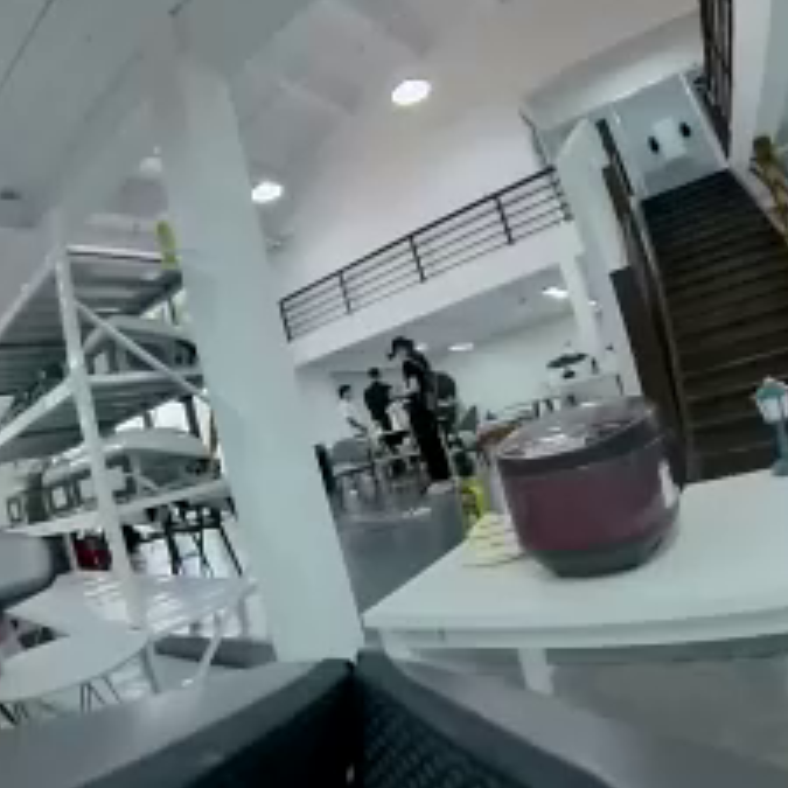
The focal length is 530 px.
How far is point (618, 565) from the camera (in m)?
0.714
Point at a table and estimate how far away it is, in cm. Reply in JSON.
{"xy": [786, 548], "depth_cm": 59.8}
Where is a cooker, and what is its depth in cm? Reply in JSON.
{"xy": [593, 488], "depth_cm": 68.9}
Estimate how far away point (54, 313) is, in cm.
201.2
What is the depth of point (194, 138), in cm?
183.0
